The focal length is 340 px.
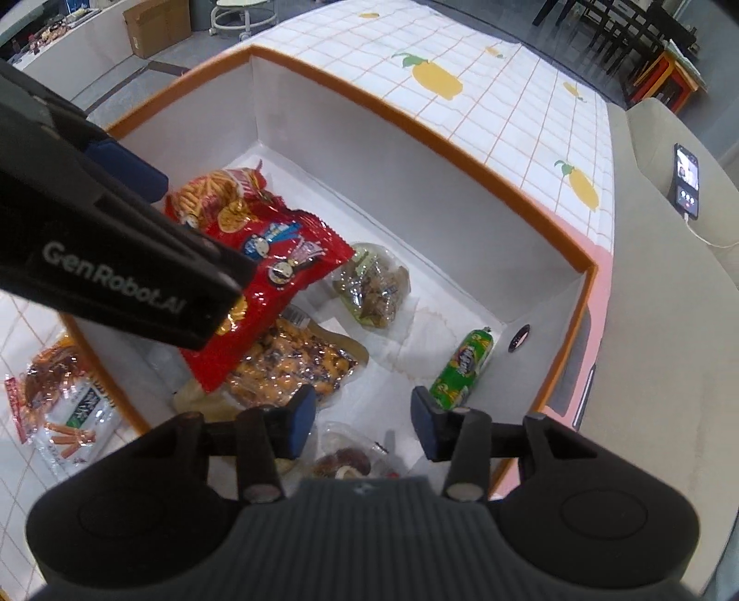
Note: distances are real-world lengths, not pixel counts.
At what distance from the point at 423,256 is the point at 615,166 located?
1.464 feet

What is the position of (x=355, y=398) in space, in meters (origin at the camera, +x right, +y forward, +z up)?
(-0.007, 0.232, -0.059)

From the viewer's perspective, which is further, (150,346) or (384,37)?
(384,37)

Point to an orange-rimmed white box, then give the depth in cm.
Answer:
(457,156), 17.9 cm

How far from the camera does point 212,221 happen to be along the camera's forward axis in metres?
0.209

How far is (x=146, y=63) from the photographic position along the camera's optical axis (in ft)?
2.991

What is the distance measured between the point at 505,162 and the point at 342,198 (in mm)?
207

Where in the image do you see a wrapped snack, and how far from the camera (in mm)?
(347, 462), 196 mm

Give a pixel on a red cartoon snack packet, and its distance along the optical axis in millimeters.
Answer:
(287,273), 191 millimeters

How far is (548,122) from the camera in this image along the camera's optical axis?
40.5 cm

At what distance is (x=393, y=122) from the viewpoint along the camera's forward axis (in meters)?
0.188

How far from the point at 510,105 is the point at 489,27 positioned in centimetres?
190.5

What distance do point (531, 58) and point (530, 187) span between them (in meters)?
0.435

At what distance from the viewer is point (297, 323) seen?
0.221 metres

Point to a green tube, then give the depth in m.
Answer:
(462, 364), 0.232 m

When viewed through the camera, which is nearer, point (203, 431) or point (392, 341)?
point (203, 431)

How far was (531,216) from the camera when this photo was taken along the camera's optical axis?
176 millimetres

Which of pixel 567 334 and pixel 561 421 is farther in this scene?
pixel 561 421

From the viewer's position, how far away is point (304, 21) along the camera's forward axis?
0.420 m

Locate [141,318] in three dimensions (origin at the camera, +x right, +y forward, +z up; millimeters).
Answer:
(-47, 62, -1)

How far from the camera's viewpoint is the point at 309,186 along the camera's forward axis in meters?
0.285
